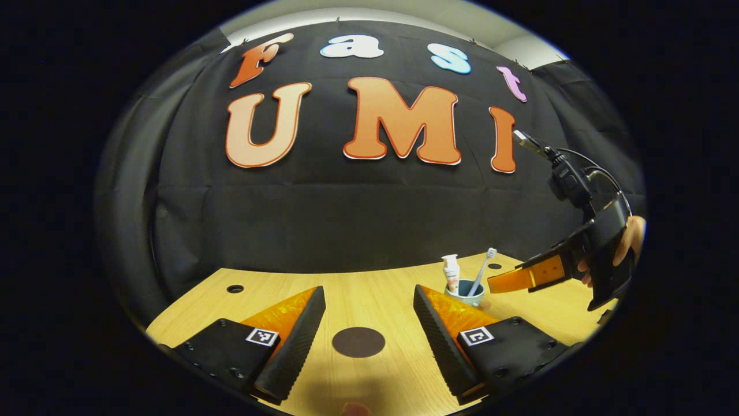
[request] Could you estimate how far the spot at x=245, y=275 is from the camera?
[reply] approx. 50.9 centimeters
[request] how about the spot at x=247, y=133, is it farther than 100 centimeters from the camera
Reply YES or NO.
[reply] NO
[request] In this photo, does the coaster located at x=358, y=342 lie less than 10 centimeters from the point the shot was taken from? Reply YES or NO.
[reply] NO
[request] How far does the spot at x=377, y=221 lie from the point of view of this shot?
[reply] approx. 59.2 centimeters
